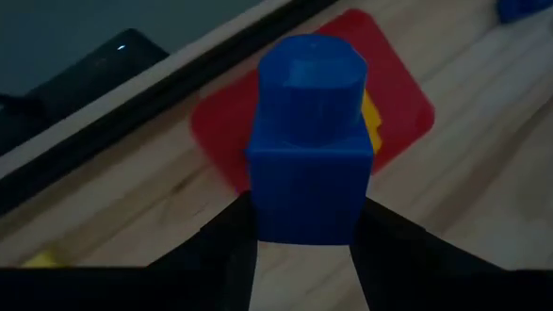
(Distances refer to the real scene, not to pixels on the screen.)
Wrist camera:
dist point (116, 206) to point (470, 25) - 440 mm
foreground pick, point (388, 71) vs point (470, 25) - point (388, 71)
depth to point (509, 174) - 356 mm
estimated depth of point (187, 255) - 61 mm
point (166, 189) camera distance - 275 mm
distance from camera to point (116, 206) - 265 mm
